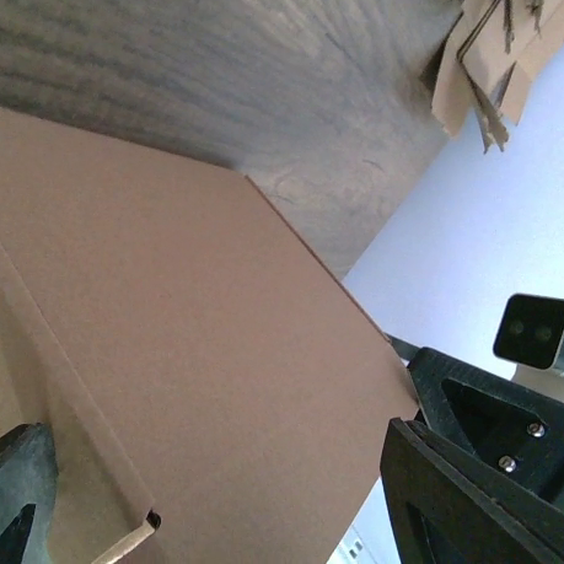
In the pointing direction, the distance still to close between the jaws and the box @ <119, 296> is 4.2 cm.
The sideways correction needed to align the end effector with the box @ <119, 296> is 2.6 cm left.
